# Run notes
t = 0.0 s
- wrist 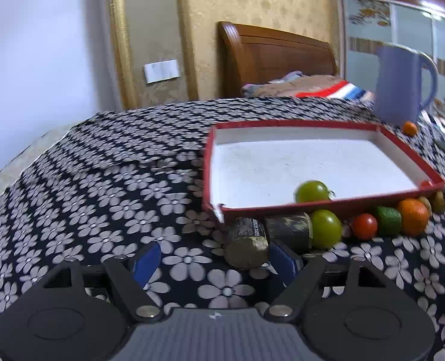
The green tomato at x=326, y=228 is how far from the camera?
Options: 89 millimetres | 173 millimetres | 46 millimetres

173 millimetres

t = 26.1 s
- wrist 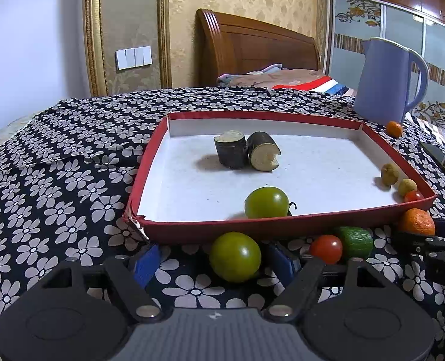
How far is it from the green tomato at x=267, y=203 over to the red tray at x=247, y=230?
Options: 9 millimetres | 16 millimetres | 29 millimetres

29 millimetres

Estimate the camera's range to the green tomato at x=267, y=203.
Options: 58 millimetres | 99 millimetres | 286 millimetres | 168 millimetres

168 millimetres

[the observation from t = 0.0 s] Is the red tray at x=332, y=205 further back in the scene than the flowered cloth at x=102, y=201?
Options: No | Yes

No

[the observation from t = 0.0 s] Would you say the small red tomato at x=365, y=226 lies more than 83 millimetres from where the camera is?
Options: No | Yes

Yes

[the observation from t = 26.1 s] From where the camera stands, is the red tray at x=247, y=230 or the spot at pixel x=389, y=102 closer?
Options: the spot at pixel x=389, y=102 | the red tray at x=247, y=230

the red tray at x=247, y=230

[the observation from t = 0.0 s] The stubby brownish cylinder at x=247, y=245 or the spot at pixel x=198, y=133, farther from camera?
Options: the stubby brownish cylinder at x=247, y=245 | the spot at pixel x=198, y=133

the spot at pixel x=198, y=133

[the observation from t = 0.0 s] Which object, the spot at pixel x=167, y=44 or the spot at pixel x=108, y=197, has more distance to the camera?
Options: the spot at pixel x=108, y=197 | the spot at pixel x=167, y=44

the spot at pixel x=167, y=44

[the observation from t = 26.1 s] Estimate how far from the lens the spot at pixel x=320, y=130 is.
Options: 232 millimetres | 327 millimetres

327 millimetres

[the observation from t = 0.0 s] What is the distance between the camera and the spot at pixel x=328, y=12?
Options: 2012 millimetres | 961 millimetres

2012 millimetres

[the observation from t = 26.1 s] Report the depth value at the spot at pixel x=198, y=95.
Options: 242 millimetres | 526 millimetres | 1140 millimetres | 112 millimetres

526 millimetres

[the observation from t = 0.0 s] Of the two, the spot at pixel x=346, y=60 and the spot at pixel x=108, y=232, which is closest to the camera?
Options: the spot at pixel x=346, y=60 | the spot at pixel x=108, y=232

the spot at pixel x=108, y=232

